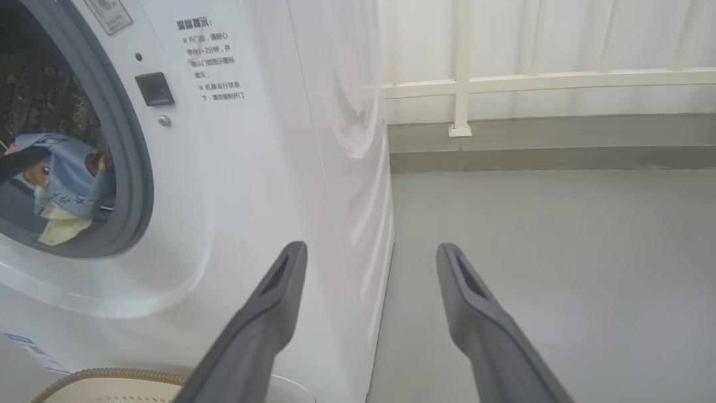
**Question:** Estimate depth: the spot at <480, 189>. Measure in inches.
**Answer:** Approx. 38.3 in

**Question:** What's the spatial distance between the spot at <162, 305> and the spot at <221, 239>? Measure in inches.
**Answer:** Approx. 6.2 in

**Question:** Am I right that the spot at <350, 149> is closer to the camera than the spot at <221, 239>, or not? Write 1 for yes and 0 for no.
**Answer:** 0

**Question:** At what distance from the camera does the spot at <462, 114> appear? Measure in inches.
**Answer:** Approx. 43.7 in

**Question:** Say how far the spot at <402, 3> is from the spot at <350, 149>. Measure in inches.
**Answer:** Approx. 33.1 in

**Question:** How far from the camera would you say the spot at <583, 68> is? Measure in inches.
**Answer:** Approx. 39.9 in

**Question:** Is it more than 20 in from the camera to the spot at <162, 305>? Write 1 for yes and 0 for no.
**Answer:** 0

